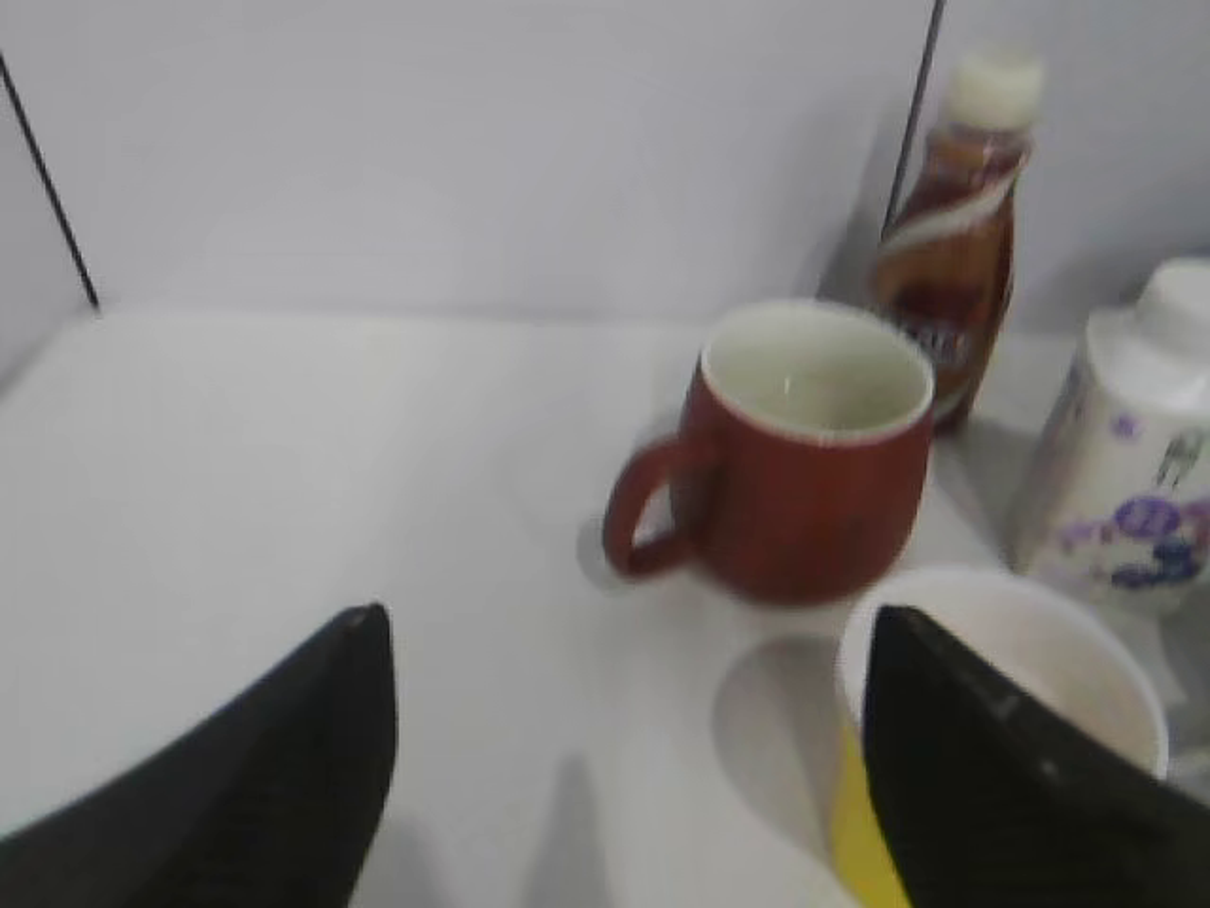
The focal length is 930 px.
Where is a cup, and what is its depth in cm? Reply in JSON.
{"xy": [791, 468], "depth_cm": 29.0}
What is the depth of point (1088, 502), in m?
0.316
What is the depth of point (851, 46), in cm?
39.4
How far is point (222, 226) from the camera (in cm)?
45.2
